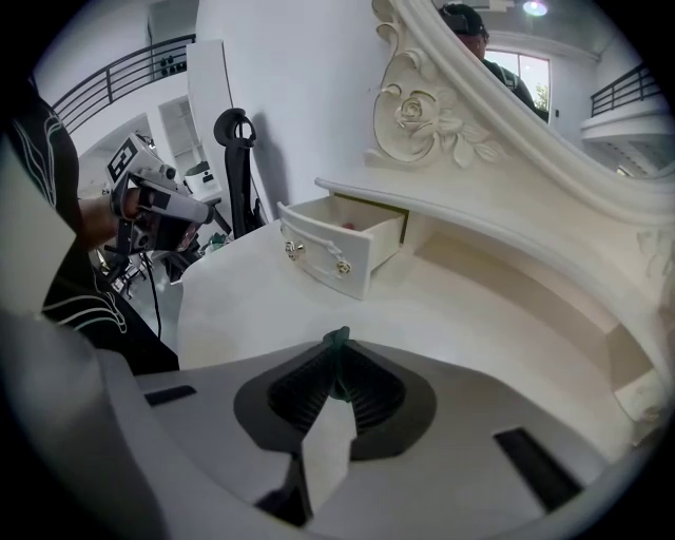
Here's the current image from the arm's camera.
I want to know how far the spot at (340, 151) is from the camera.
367 mm.
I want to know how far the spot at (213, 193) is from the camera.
918 mm.
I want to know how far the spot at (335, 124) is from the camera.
327 mm.
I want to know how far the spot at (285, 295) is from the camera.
190 mm.
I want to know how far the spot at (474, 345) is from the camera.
118 mm.
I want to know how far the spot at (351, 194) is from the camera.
191 mm.
